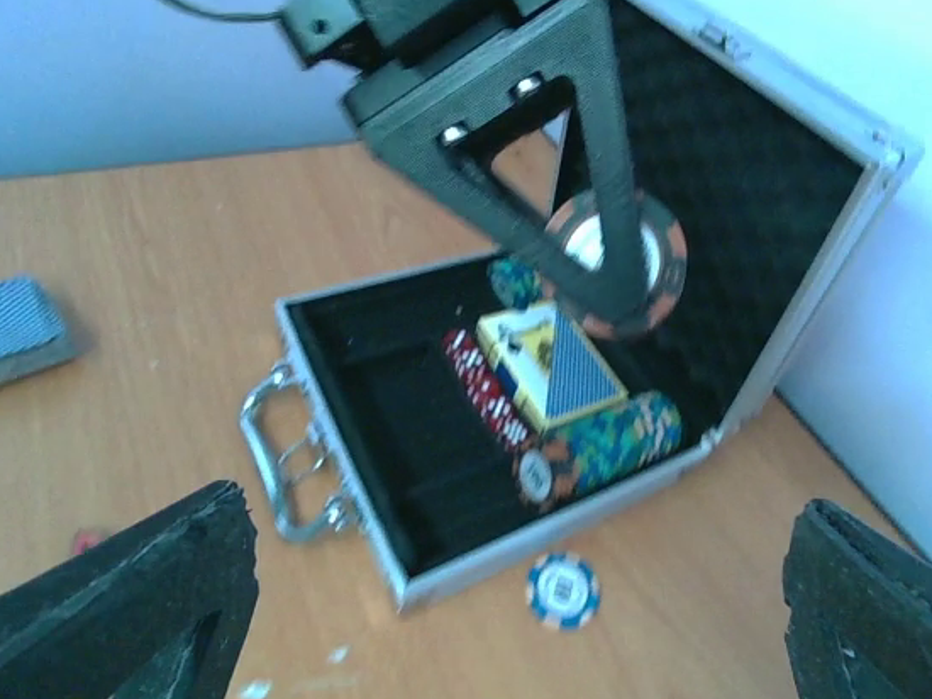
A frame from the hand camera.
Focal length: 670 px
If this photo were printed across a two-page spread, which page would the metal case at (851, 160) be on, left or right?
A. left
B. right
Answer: B. right
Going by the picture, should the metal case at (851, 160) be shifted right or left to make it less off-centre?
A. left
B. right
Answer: A. left
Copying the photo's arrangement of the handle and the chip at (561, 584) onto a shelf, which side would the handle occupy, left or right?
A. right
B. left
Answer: B. left
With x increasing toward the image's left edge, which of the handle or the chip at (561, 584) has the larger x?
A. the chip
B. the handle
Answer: B. the handle
